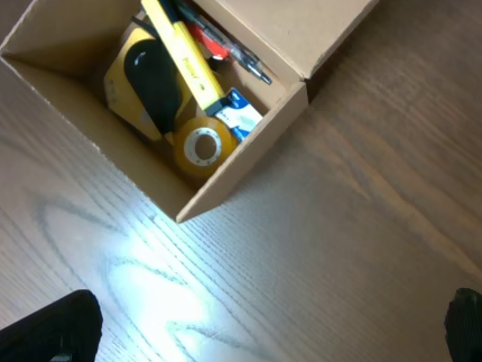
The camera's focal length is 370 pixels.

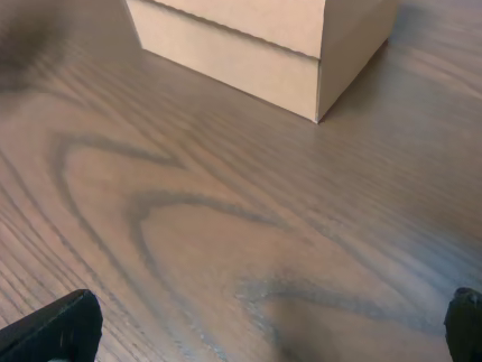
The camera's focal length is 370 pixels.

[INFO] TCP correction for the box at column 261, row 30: left 1 cm and up 6 cm
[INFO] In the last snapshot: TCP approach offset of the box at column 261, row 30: 18 cm
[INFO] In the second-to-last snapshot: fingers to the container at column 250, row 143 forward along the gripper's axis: 16 cm
